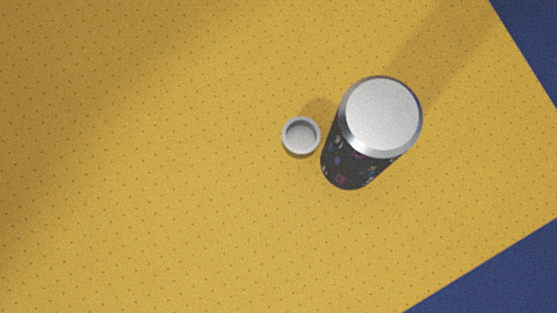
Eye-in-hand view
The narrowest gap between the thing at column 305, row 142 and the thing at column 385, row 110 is 5 millimetres.
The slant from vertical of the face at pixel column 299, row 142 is 90 degrees.
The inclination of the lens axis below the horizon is 77 degrees.
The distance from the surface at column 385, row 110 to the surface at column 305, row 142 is 137 millimetres.
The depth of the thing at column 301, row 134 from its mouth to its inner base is 16 millimetres.
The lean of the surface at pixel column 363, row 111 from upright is 90 degrees.
